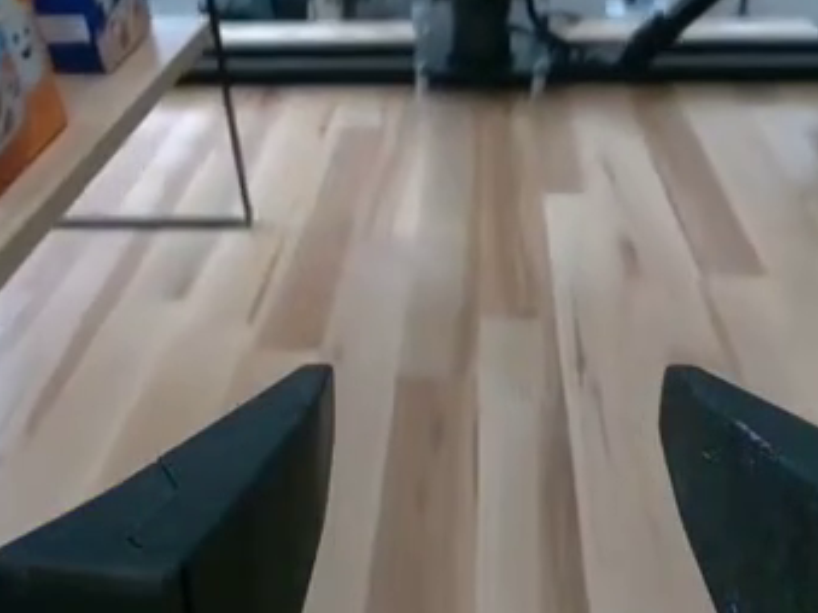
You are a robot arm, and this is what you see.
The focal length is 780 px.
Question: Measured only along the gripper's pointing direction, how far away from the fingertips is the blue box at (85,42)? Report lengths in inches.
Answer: about 11.6 in

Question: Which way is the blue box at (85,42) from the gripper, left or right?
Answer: left

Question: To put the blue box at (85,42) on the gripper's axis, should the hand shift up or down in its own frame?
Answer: up

